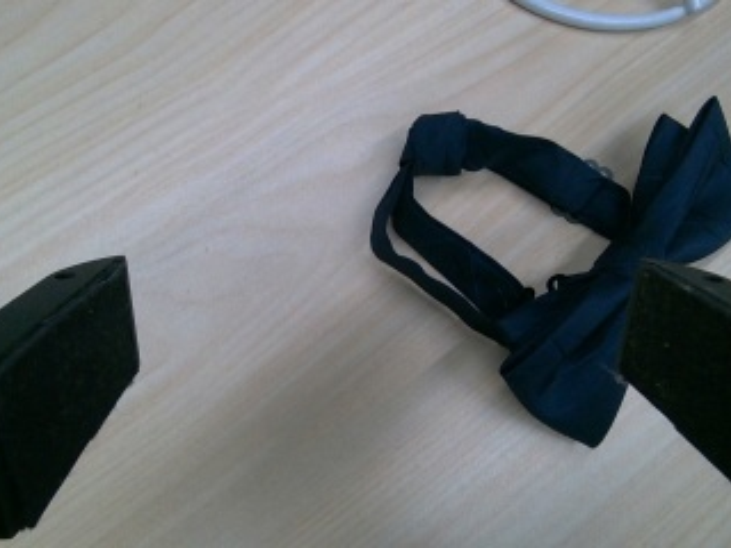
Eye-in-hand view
Checking the surface at (665, 53) against the surface at (432, 375), the farther from the camera turns out to be the surface at (665, 53).
The surface at (3, 21) lies at roughly 18.5cm from the camera.
Looking through the camera, the surface at (94, 122) is about 17.9cm away.
The range from the camera to the surface at (558, 414) is 15.9cm.
The surface at (49, 172) and the surface at (94, 122) are 2.5cm apart.
